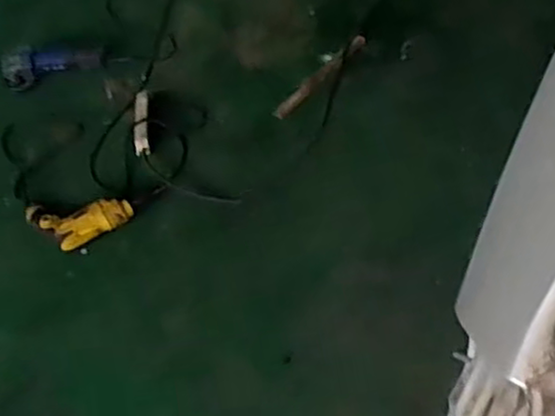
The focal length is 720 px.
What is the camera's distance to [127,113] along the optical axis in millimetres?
1824

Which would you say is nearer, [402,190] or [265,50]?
[402,190]

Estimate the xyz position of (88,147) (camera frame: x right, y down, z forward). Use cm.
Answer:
(-44.9, -14.4, 176.0)

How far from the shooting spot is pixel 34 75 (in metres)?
1.90

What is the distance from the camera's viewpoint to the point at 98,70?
6.445 feet

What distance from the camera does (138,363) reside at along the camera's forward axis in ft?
4.65

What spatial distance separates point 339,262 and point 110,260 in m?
0.49

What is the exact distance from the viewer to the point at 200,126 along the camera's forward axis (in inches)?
70.52

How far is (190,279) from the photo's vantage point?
4.927 ft

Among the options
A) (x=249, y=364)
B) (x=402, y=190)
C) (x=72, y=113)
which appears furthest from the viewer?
(x=72, y=113)

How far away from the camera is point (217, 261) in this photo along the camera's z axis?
1.51 metres

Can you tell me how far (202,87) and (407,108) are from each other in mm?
558

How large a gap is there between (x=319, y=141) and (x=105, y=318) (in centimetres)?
62.6

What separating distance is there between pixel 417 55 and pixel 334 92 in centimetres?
22.6

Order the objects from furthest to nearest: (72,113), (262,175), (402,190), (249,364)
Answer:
(72,113) > (262,175) > (402,190) > (249,364)

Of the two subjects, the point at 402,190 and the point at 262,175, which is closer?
the point at 402,190

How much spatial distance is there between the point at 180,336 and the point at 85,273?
0.949 feet

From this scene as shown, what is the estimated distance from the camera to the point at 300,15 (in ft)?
6.72

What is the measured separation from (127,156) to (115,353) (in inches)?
20.55

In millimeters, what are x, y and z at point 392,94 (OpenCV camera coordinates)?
(272, -270, 1690)

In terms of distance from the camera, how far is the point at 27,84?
1906mm

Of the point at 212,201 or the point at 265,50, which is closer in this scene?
the point at 212,201

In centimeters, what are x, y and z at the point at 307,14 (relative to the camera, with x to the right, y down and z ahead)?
(8.5, -55.0, 205.2)
